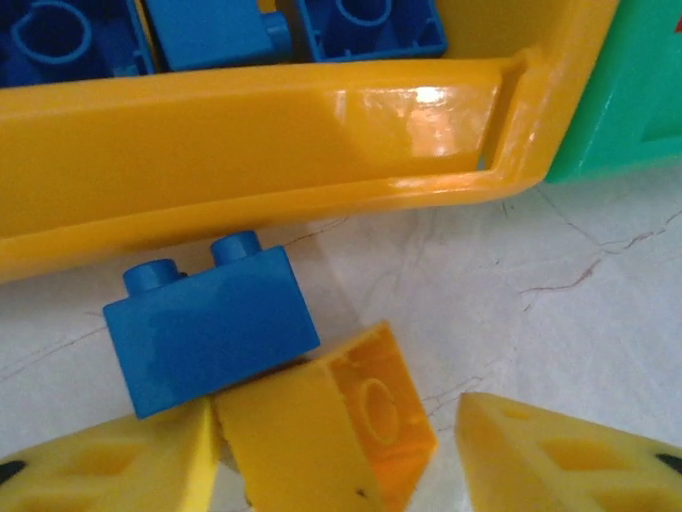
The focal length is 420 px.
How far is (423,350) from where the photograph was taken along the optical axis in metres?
0.108

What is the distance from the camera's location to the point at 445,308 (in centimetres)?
11.1

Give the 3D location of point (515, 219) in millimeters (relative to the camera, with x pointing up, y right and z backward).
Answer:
(11, 52, -120)

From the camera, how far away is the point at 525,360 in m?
0.113

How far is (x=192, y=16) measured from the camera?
7.4cm

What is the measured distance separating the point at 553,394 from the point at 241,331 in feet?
0.294

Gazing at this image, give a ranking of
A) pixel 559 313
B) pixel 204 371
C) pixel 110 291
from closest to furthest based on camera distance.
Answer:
1. pixel 204 371
2. pixel 110 291
3. pixel 559 313

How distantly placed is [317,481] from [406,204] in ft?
0.177

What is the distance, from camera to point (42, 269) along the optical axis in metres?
0.068

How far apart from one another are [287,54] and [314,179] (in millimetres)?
29

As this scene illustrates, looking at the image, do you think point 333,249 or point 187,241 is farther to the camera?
point 333,249

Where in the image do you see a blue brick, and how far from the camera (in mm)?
(207, 325), 70 mm

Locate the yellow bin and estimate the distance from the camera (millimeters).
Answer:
(213, 139), 65 millimeters

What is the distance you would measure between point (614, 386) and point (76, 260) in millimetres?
136

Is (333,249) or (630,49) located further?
(333,249)

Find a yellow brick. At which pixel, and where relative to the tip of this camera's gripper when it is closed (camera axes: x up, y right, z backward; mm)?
[325,427], offset (5, -2, 20)

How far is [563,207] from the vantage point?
4.89 inches

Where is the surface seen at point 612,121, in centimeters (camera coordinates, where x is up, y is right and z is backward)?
(2.6, 5.3, -7.9)

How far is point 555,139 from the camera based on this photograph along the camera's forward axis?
0.263 feet

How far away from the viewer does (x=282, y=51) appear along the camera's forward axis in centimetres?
8.3
